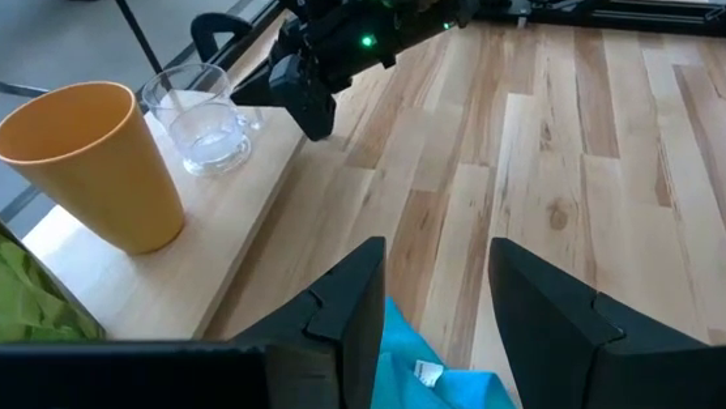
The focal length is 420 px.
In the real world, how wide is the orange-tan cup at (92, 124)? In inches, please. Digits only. 3.3
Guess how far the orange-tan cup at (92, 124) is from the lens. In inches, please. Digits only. 12.4
